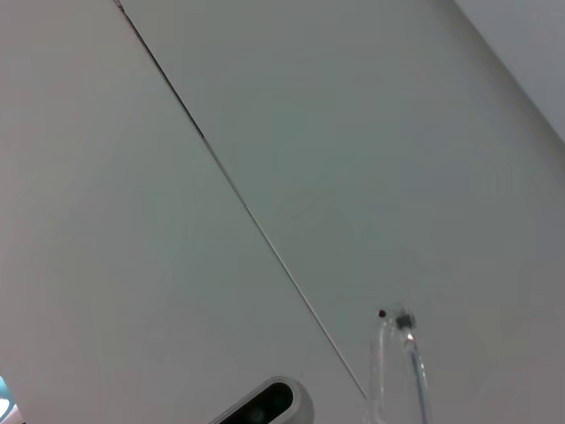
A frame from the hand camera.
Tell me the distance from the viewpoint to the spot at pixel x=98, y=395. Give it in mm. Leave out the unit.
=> 755
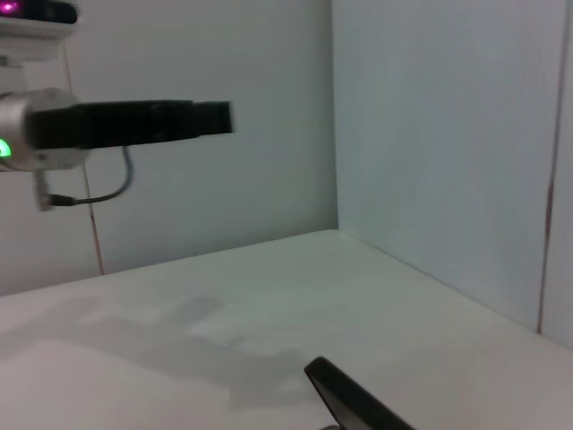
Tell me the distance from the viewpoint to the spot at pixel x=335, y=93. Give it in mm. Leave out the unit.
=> 802
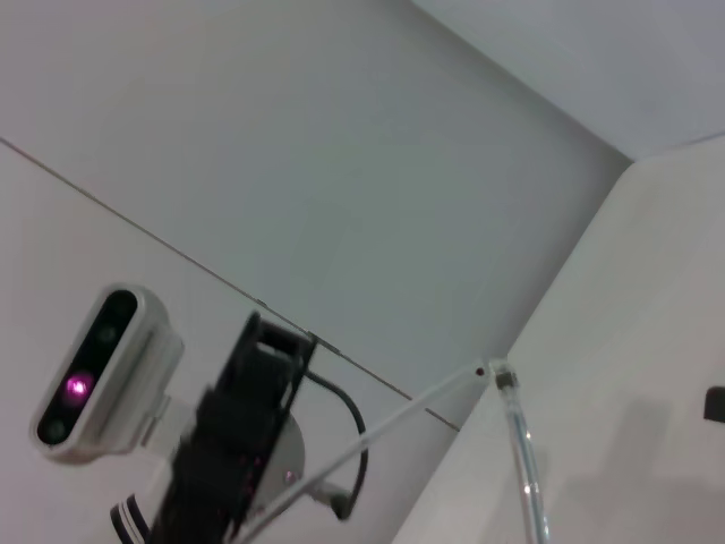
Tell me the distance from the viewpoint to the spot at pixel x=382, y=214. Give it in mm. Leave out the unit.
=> 762
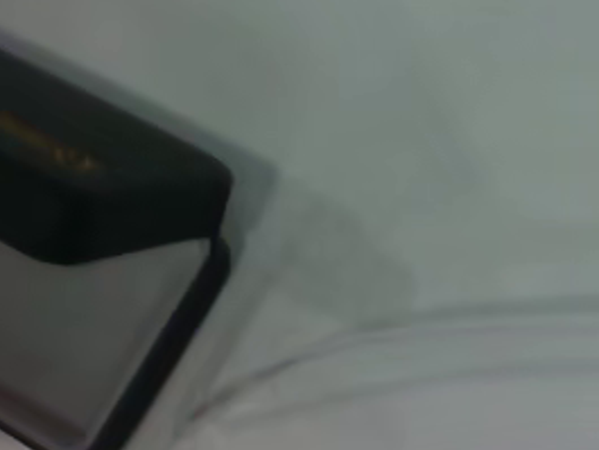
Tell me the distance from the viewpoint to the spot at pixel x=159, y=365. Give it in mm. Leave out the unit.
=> 351
